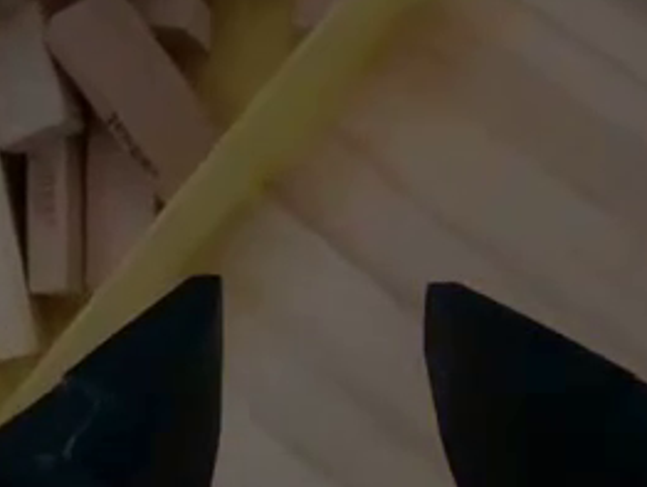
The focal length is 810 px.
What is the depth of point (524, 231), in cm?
23.9
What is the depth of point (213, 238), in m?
0.253
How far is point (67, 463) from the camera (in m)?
0.060
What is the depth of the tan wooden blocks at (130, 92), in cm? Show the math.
True size ≈ 2.8 cm
Edge pixels: (97, 117), (173, 62)
Size in pixels = √((173 - 97)² + (117 - 62)²) = 94 px
Distance from the camera = focal length × true size / size in pixels = 810 × 2.8 / 94 = 24.1 cm
